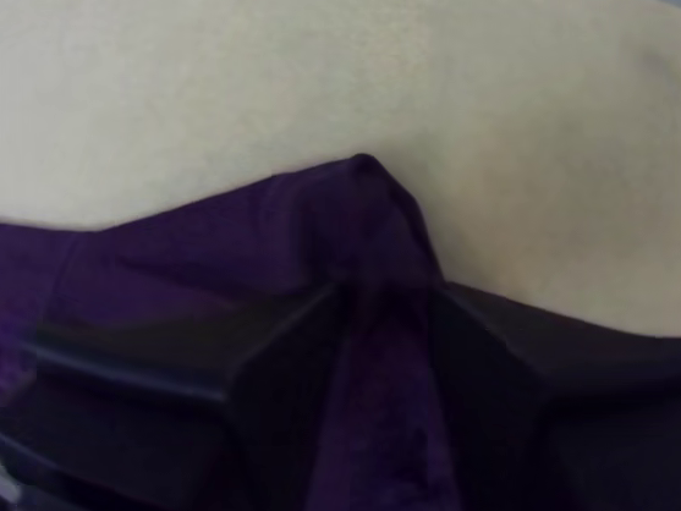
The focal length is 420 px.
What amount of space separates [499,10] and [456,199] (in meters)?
0.082

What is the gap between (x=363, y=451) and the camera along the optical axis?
0.136 metres

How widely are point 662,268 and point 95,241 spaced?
226 millimetres

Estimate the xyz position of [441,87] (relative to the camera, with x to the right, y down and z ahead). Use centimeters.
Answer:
(3.7, -6.1, 14.2)

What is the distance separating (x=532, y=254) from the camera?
5.54 inches

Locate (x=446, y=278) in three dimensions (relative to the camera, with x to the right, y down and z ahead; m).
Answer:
(0.037, 0.008, 0.143)

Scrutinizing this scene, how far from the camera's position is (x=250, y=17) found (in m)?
0.146

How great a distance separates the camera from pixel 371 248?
131mm

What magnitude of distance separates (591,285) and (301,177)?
114 mm

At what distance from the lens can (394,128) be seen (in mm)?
143

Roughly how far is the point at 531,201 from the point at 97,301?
0.167 metres

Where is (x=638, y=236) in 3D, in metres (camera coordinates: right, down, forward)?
(0.118, -0.003, 0.137)

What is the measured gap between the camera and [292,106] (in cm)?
14.6

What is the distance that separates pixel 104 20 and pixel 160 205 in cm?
9.7

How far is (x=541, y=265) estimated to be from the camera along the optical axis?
0.462ft

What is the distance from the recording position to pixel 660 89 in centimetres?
13.5

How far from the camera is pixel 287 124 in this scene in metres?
0.146

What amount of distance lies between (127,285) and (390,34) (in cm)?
13.6
